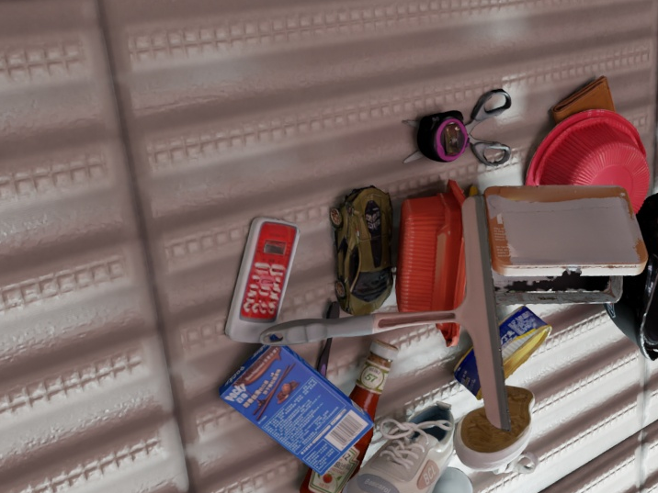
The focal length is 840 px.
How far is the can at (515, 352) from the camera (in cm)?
112.7
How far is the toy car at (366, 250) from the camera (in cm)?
96.3
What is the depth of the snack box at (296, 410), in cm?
92.6
